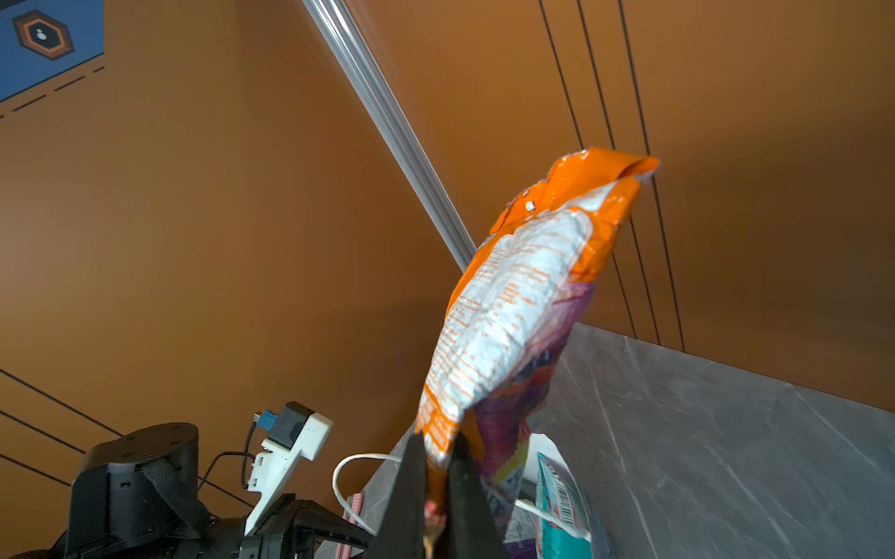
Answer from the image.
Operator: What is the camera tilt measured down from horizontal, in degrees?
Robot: 30 deg
